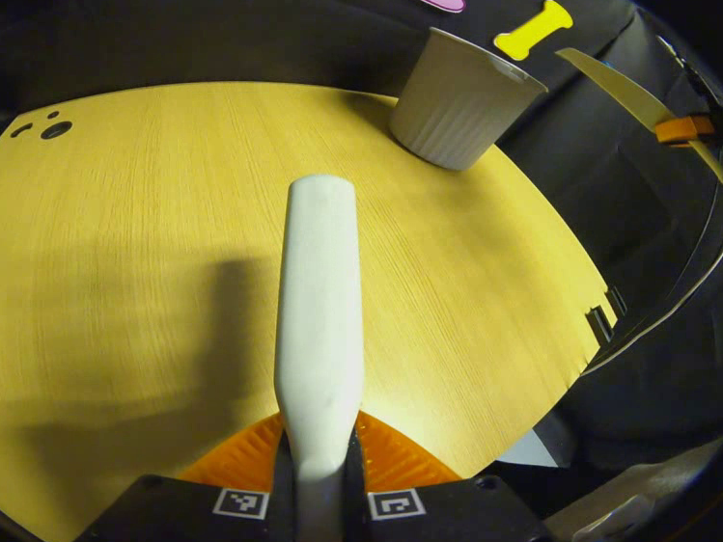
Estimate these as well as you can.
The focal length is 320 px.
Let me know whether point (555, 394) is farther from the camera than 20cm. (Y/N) Y
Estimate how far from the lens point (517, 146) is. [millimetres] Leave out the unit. 956
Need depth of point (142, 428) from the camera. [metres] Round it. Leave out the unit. 0.14
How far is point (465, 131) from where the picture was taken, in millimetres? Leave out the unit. 403
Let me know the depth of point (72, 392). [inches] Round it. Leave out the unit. 5
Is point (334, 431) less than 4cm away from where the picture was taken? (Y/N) N
